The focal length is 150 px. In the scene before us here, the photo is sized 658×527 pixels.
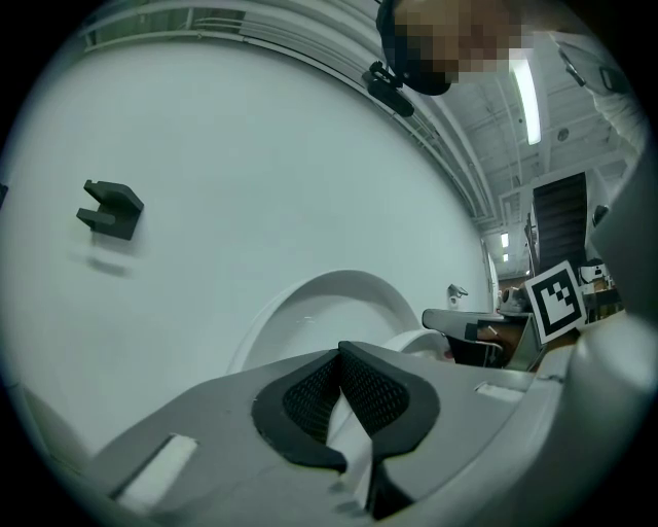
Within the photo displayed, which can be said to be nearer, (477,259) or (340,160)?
(340,160)

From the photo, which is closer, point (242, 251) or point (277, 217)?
point (242, 251)

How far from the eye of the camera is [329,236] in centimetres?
47.4

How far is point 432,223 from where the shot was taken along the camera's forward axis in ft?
3.205

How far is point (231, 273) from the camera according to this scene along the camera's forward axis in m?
0.304

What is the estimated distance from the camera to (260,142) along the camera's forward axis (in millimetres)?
388

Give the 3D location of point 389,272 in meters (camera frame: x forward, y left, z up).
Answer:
(0.607, -0.227, -0.032)

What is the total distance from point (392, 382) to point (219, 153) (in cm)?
55.4

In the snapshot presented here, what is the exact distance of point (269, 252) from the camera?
0.362 m

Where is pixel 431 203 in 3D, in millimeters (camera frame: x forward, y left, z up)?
(1058, -774, 482)

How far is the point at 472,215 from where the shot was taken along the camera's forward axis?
225.0 cm

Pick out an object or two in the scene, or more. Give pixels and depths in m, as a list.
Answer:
- white arch (344, 288): 0.222 m

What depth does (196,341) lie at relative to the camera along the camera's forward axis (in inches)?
8.92

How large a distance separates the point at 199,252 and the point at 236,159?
278mm

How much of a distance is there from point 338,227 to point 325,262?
0.134m

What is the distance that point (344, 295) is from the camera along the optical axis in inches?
8.90

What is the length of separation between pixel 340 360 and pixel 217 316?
30.4 centimetres
